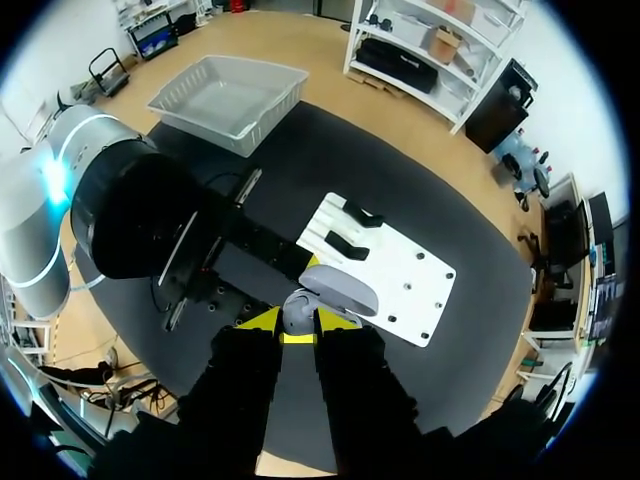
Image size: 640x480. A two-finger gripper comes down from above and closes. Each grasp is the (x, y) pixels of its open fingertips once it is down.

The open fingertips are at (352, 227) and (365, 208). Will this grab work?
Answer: Yes

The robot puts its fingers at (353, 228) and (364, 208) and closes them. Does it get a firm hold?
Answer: Yes

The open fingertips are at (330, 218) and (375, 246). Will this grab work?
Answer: No

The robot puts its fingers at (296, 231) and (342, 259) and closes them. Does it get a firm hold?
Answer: No

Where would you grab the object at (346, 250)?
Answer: [[337, 260], [349, 237]]

